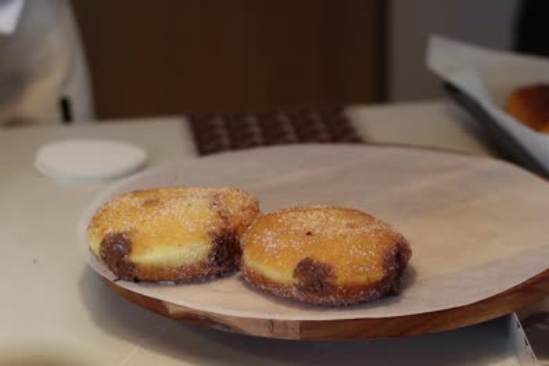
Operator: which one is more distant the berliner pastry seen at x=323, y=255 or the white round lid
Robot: the white round lid
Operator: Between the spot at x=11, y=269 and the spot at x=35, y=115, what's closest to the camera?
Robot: the spot at x=11, y=269
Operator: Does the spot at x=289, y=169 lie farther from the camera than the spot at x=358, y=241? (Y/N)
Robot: Y
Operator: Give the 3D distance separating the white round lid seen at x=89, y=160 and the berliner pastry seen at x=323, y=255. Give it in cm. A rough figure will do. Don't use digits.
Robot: thirty-six centimetres
